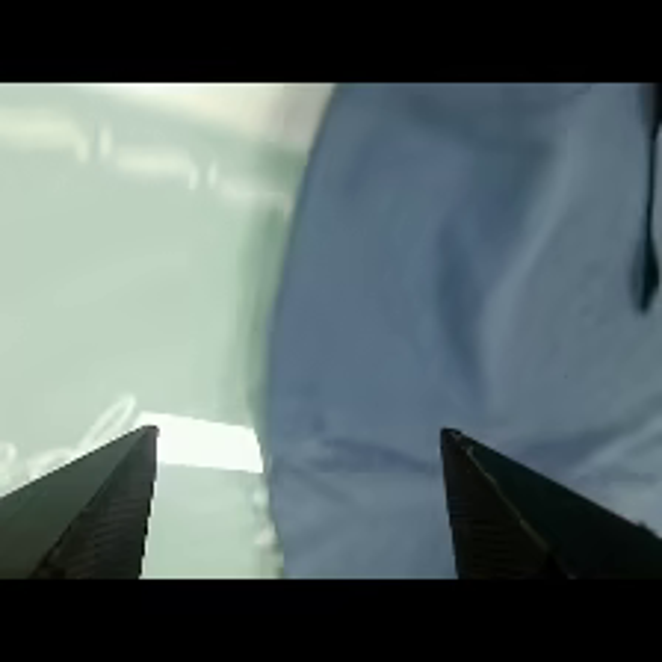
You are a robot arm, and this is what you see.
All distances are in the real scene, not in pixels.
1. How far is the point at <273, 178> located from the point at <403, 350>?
10 centimetres
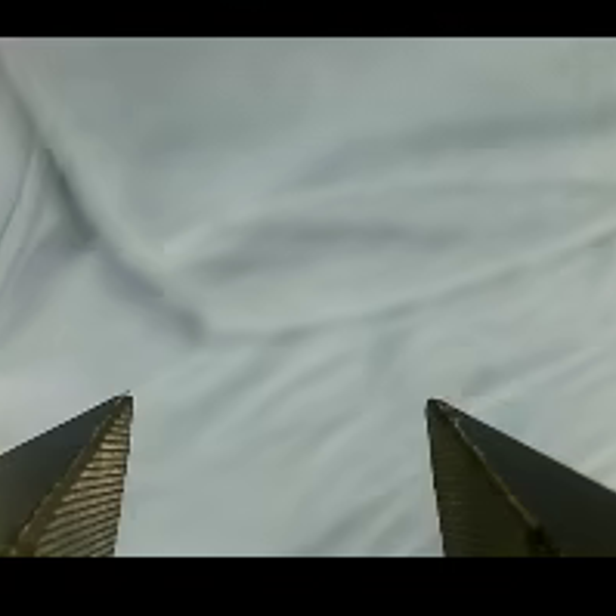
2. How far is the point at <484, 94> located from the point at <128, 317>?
13 centimetres
